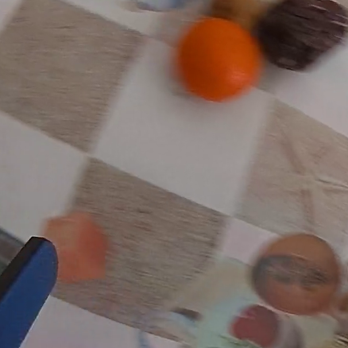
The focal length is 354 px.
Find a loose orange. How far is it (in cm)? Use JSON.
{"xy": [218, 58], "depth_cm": 13.3}
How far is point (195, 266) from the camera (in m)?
0.142
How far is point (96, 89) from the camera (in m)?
0.146
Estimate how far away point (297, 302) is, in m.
0.150
